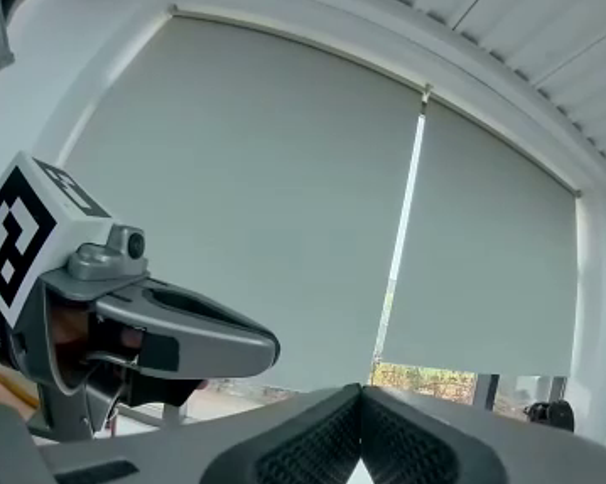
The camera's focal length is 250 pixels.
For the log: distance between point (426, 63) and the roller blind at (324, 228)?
~1.37 m
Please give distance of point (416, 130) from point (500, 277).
1.17 m or so.
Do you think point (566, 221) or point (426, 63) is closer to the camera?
Should be point (426, 63).
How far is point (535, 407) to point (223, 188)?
My estimate is 2.78 m.
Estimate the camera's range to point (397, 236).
Close to 1.35 m.
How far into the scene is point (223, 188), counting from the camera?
Close to 1.29 m.
